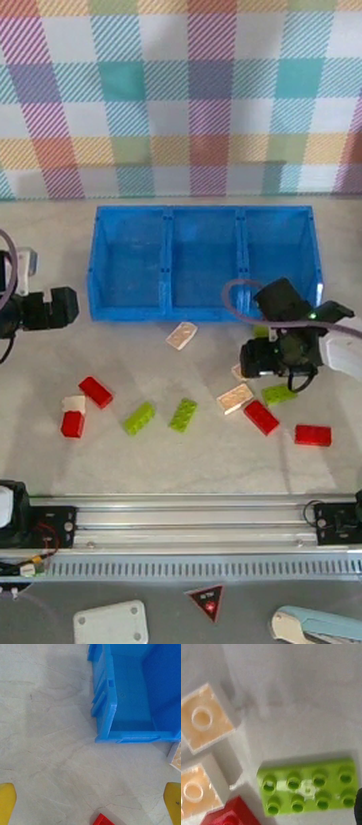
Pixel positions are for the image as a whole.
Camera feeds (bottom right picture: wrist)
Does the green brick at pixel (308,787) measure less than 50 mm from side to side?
yes
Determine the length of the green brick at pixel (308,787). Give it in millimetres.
The longest side of the green brick at pixel (308,787) is approximately 64 mm.
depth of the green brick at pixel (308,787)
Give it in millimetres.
The scene depth at the green brick at pixel (308,787) is 152 mm.
